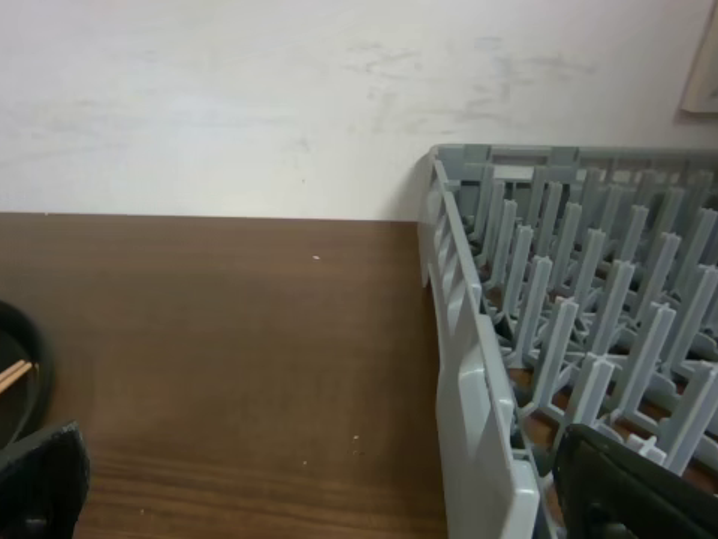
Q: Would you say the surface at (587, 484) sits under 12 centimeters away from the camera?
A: yes
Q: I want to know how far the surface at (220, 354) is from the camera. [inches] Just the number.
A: 15
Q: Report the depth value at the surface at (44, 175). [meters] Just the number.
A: 0.61
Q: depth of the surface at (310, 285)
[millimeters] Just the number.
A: 490
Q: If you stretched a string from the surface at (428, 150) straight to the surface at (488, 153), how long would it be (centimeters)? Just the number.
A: 7
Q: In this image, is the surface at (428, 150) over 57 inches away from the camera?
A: no
